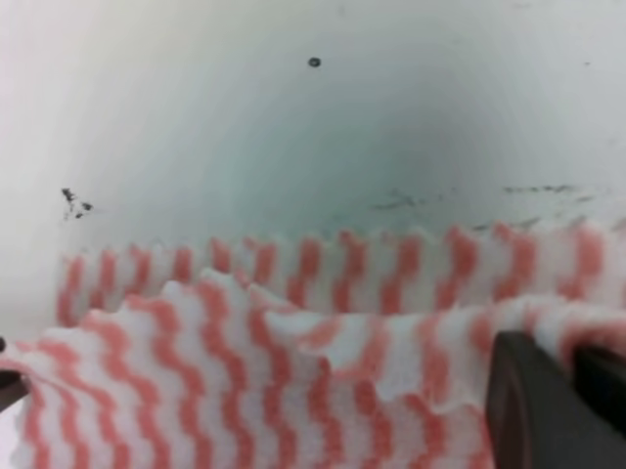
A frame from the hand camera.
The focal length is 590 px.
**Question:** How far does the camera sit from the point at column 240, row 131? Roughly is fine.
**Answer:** approx. 19 centimetres

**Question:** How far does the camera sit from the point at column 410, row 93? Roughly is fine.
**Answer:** approx. 17 centimetres

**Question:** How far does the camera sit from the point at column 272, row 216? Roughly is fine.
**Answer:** approx. 18 centimetres

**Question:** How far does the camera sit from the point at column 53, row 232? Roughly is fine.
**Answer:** approx. 21 centimetres

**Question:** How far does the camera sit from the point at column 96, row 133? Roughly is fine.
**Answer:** approx. 21 centimetres

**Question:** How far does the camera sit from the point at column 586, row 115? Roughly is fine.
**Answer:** approx. 15 centimetres

